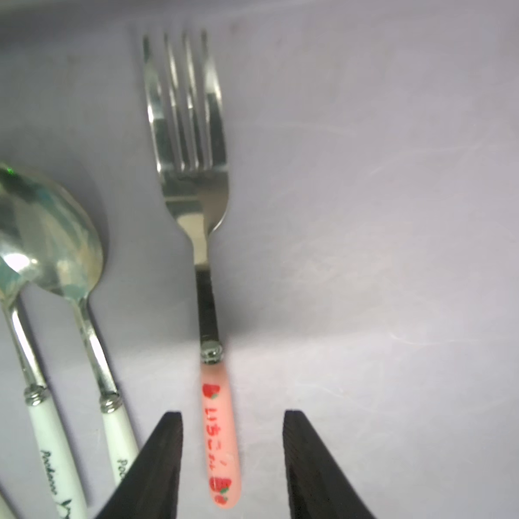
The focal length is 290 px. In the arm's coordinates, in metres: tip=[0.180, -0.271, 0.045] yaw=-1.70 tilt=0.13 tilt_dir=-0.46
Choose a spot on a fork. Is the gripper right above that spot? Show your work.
Fork: at (185, 123)
Where the gripper would land: (230, 377)
Gap right in the picture: about -0.013 m
Gap up in the picture: about 0.086 m
Picture right, in the arm's axes = (cos(yaw), sin(yaw)) = (cos(-1.70), sin(-1.70)) = (-0.129, -0.992)
Picture up, in the arm's axes = (-sin(yaw), cos(yaw)) = (0.992, -0.129)
Move = gap right * picture right + gap up * picture up = -0.013 * (-0.129, -0.992) + 0.086 * (0.992, -0.129) = (0.087, 0.002) m
Goal = tip + move = (0.180, -0.271) + (0.087, 0.002) = (0.267, -0.269) m
Length of the move = sqrt(0.087^2 + 0.002^2) = 0.087 m
Lined up (within 0.02 m)? 0.087 >= 0.02, so no
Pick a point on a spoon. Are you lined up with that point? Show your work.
Spoon: at (38, 229)
Where the gripper would land: (230, 377)
Gap right in the picture: about -0.058 m
Gap up in the picture: about 0.058 m
Picture right, in the arm's axes = (cos(yaw), sin(yaw)) = (cos(-1.70), sin(-1.70)) = (-0.129, -0.992)
Picture up, in the arm's axes = (-sin(yaw), cos(yaw)) = (0.992, -0.129)
Move = gap right * picture right + gap up * picture up = -0.058 * (-0.129, -0.992) + 0.058 * (0.992, -0.129) = (0.065, 0.050) m
Goal = tip + move = (0.180, -0.271) + (0.065, 0.050) = (0.245, -0.221) m
Length of the move = sqrt(0.065^2 + 0.050^2) = 0.082 m
Lined up (within 0.02 m)? 0.082 >= 0.02, so no
